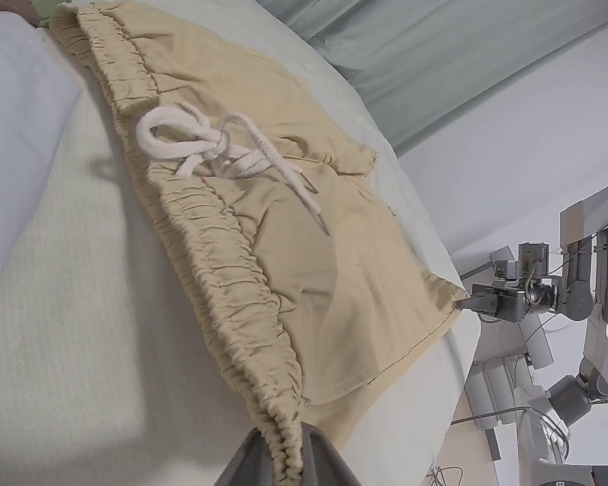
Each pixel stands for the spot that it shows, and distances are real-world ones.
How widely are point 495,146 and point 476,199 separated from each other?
0.419 metres

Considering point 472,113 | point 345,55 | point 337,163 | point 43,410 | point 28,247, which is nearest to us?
point 43,410

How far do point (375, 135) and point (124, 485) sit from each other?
3.805 ft

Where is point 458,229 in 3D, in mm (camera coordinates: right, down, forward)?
(1164, -123, 2004)

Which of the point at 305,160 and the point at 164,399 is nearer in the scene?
the point at 164,399

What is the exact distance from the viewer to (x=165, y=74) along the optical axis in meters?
0.155

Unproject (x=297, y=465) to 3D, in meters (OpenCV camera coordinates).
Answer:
(-0.001, 0.063, 0.064)

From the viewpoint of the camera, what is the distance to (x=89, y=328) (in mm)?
85

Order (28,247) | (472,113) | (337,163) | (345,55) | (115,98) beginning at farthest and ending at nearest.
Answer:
(472,113)
(345,55)
(337,163)
(115,98)
(28,247)

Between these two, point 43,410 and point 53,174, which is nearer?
point 43,410

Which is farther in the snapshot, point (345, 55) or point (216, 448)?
point (345, 55)

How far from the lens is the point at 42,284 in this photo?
8.0 centimetres

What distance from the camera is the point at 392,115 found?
1.870 meters

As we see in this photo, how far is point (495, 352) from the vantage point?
2.206 metres

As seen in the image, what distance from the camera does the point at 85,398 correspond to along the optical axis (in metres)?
0.070

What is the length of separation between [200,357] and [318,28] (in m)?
1.508

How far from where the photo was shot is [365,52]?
1352 millimetres

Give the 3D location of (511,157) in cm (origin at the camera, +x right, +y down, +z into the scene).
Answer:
(150.2, -65.7, 177.3)

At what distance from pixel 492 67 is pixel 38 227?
2.385 metres

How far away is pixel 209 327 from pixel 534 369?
271.5 centimetres

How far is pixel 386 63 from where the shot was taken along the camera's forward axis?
4.757ft

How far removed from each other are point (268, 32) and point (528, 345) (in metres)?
2.659

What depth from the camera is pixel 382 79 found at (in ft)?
5.127
